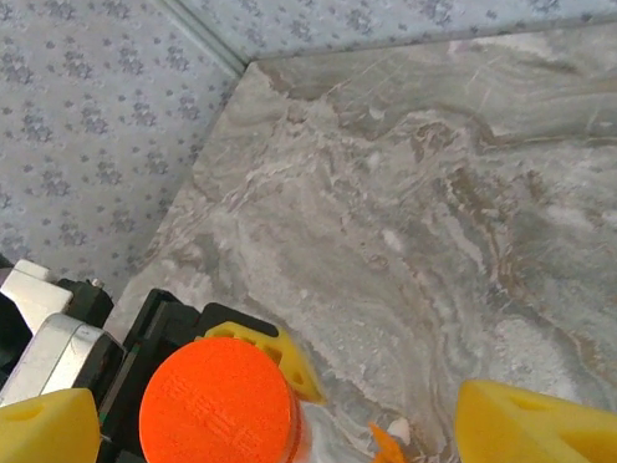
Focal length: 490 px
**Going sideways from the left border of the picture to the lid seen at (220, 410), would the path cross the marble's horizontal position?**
No.

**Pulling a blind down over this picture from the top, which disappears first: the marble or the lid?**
The marble.

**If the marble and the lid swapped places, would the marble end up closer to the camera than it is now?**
Yes.

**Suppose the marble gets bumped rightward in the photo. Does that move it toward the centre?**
No.

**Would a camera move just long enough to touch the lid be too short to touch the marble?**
Yes.

